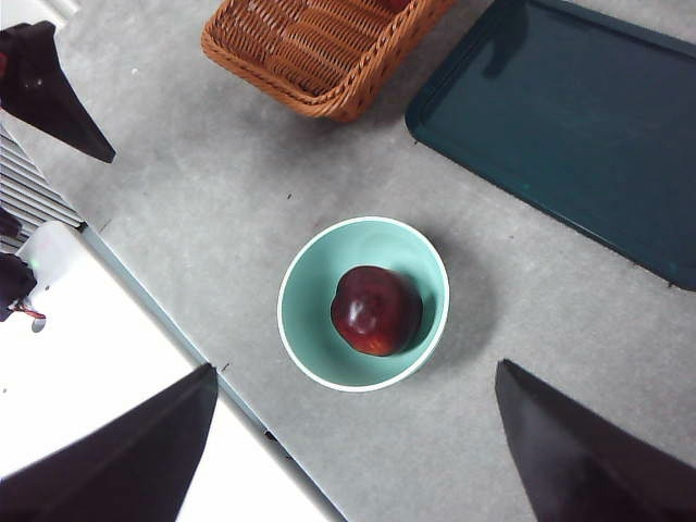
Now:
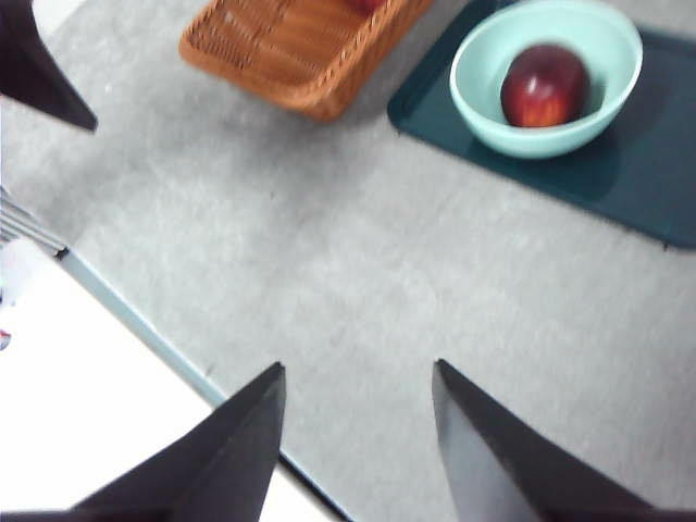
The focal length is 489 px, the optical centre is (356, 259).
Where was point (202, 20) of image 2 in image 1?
[225, 9]
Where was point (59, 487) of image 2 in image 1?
hidden
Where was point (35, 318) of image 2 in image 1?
[68, 301]
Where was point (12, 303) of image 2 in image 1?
[46, 287]
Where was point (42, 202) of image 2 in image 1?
[73, 186]
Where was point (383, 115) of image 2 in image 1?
[401, 120]
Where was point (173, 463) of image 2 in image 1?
on the gripper
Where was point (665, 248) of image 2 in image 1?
[668, 287]
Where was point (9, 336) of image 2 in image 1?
[44, 318]
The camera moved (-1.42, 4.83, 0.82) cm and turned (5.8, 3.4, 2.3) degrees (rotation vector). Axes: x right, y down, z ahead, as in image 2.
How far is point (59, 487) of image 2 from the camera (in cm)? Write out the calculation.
In image 1: hidden, so can't triangulate
Estimated depth ~ 37.6 cm
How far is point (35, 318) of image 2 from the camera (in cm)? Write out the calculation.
In image 1: (68, 301)
Lens distortion: small
With the camera's turn undone = (68, 301) rotated by (-5.8, -3.4, -2.3) degrees = (26, 367)
Parallax in y = 367 - 318 = 49 px
Pixels from centre = 367 - 259 = 108 px
Depth = (focal length * move down - pixels from centre * move ahead) / parallax = (489 * 4.83 - 108 * 0.82) / 49 = (2361.87 - 88.56) / 49 = 2273.31 / 49 = 46.4 cm
